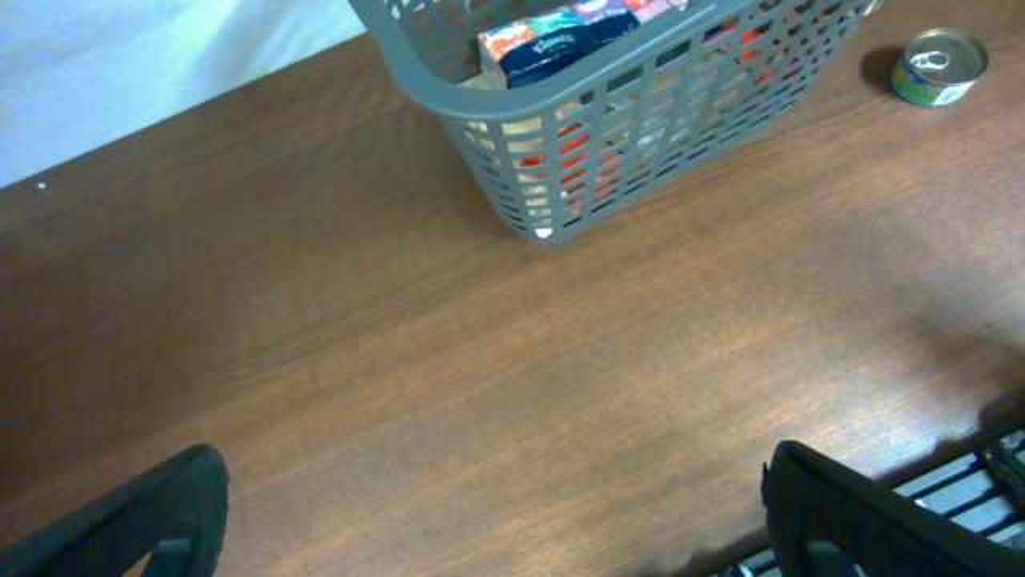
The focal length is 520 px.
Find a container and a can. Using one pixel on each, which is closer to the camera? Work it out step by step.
Container: at (675, 93), depth ≈ 37.0 cm
Can: at (945, 61), depth ≈ 53.7 cm
Comparison: 37.0 < 53.7
Answer: container
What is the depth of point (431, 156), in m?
0.61
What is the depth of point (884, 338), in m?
0.47
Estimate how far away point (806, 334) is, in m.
0.48
